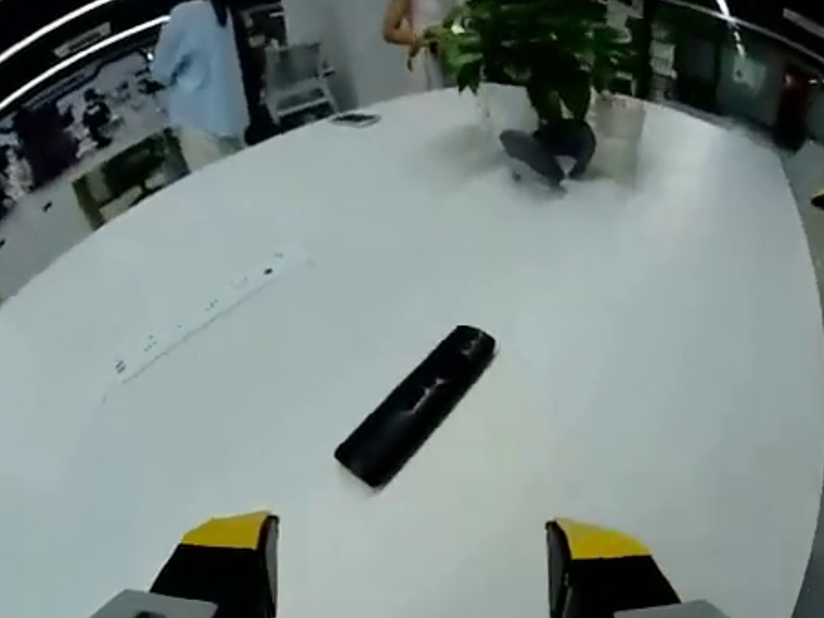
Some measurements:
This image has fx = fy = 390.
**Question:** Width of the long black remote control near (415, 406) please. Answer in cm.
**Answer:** Approximately 4.1 cm.

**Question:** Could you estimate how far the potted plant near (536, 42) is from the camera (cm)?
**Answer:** Approximately 45.0 cm.

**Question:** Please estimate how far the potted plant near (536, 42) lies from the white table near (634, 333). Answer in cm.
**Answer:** Approximately 45.8 cm.

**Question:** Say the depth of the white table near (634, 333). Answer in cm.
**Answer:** Approximately 31.2 cm.

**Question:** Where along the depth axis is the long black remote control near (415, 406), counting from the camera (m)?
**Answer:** Approximately 0.265 m.

